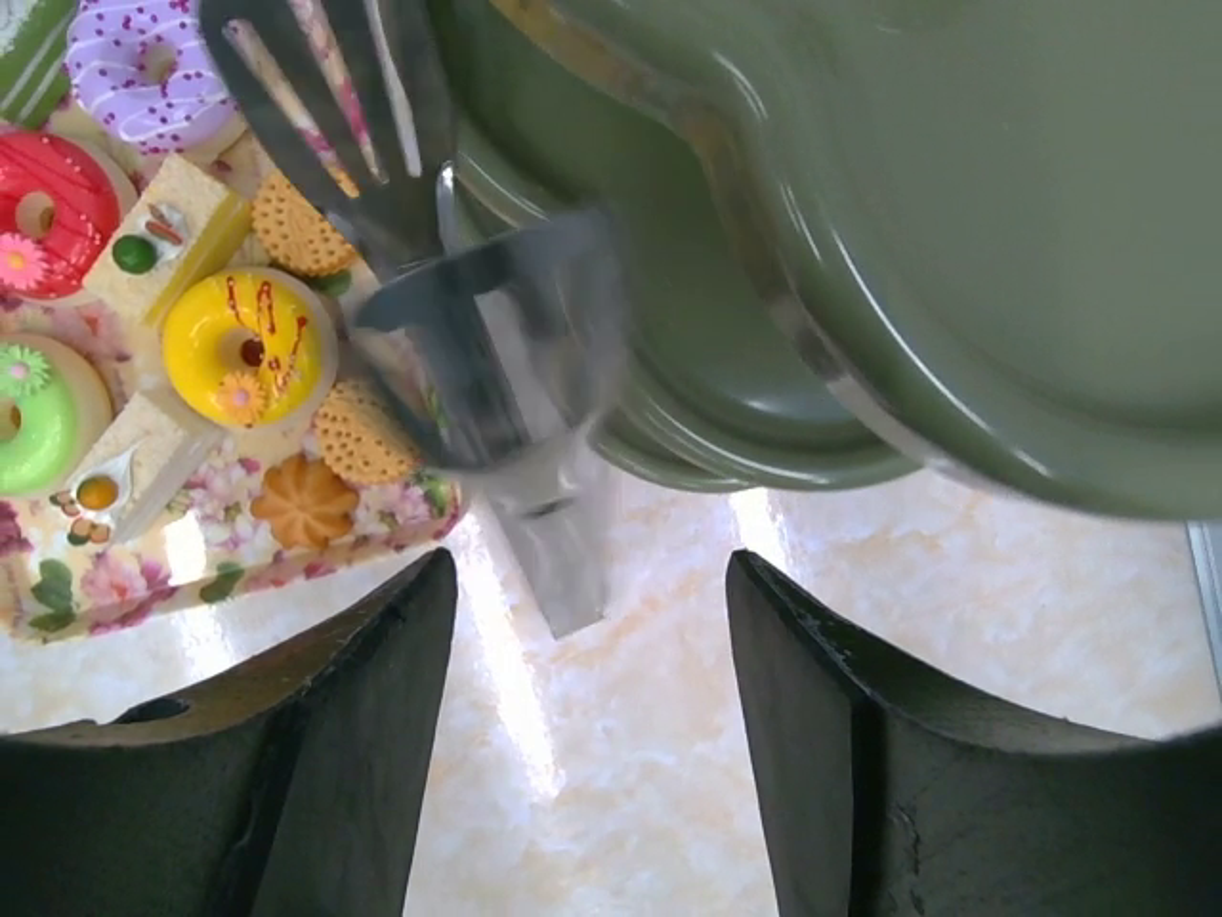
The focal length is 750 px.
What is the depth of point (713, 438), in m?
0.199
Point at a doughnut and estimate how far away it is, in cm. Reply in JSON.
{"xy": [52, 396], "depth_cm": 29.6}
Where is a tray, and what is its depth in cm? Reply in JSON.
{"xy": [205, 554], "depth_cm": 33.6}
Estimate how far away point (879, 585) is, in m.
0.352
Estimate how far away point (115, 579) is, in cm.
33.5
